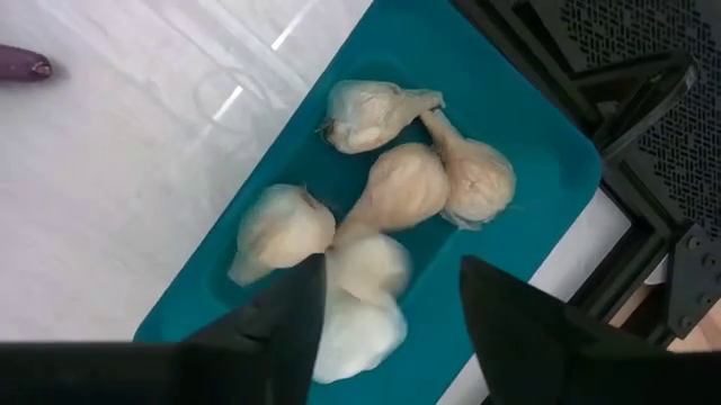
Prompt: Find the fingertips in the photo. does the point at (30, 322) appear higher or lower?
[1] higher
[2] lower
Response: 2

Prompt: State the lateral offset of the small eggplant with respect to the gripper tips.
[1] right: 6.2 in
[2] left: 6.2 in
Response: 2

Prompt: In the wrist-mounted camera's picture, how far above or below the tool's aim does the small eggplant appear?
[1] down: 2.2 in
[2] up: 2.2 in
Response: 2

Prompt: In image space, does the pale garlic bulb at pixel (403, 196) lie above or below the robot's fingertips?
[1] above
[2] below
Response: 1

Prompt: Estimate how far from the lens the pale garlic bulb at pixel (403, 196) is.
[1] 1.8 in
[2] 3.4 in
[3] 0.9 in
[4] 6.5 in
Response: 4

